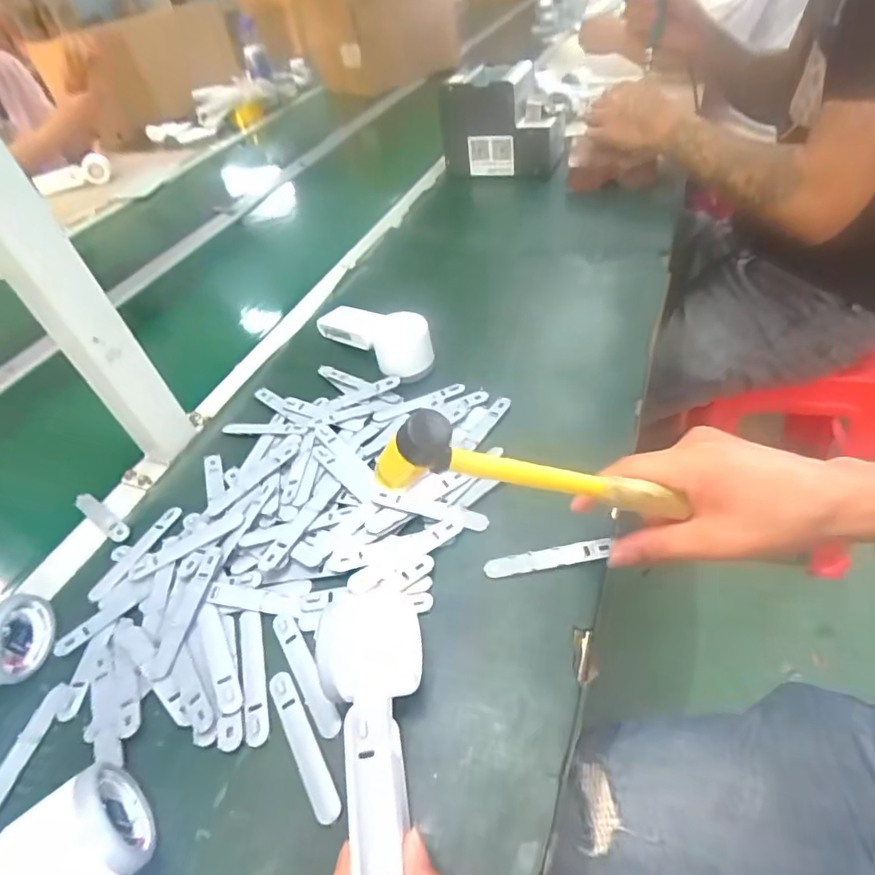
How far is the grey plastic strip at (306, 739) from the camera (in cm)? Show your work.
Edge pixels: (277, 673), (333, 823)
Actual span ~ 9.7 cm
Apparent span = sqrt((333 - 277)**2 + (823 - 673)**2) = 160 px
Focal length ~ 540 px
Depth = focal length * actual span / apparent span = 540 * 9.7 / 160 = 32.7 cm
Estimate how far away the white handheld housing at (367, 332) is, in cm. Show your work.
Edge pixels: (318, 331), (431, 341)
Actual span ~ 12.5 cm
Apparent span = sqrt((431 - 318)**2 + (341 - 331)**2) = 113 px
Depth = focal length * actual span / apparent span = 540 * 12.5 / 113 = 59.7 cm
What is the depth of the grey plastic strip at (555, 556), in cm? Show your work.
Edge pixels: (483, 571), (610, 547)
Actual span ~ 9.2 cm
Apparent span = sqrt((610 - 483)**2 + (571 - 547)**2) = 129 px
Depth = focal length * actual span / apparent span = 540 * 9.2 / 129 = 38.5 cm
